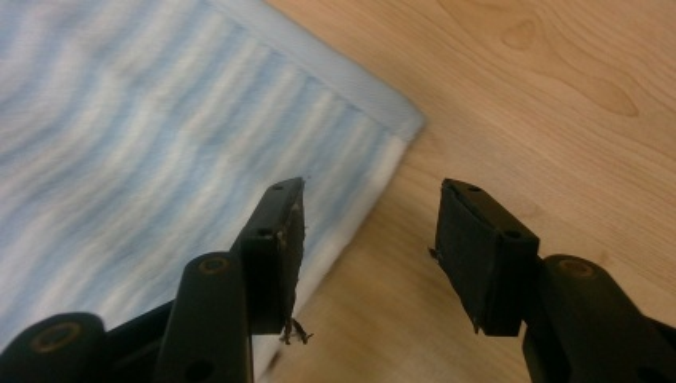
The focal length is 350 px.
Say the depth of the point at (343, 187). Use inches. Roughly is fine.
Close to 6 in.
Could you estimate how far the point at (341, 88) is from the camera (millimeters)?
I'd say 146 mm.
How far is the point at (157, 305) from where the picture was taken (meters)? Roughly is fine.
Looks like 0.14 m.
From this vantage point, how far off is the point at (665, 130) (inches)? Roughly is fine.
Roughly 6 in from the viewpoint.
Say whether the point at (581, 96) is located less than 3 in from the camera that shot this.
No.
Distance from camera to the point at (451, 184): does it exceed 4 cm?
Yes.
